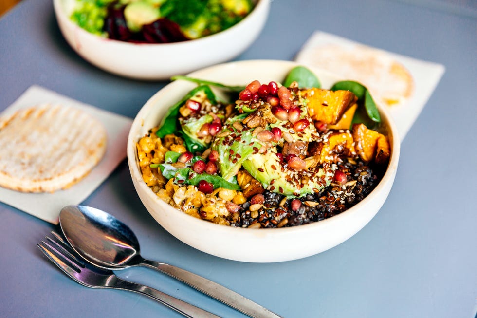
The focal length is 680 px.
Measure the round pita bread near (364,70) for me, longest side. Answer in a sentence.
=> Judging from the image, the round pita bread near (364,70) is about 10.4 cm long.
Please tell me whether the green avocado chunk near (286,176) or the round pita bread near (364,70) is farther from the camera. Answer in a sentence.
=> Between the green avocado chunk near (286,176) and the round pita bread near (364,70), the greater distance from the camera belongs to the round pita bread.
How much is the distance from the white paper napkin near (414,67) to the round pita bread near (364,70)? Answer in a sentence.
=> Measured in 3D, the distance from the white paper napkin near (414,67) to the round pita bread near (364,70) is 4.6 cm.
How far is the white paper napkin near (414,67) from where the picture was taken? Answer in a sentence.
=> The white paper napkin near (414,67) sits 61.6 cm from the camera.
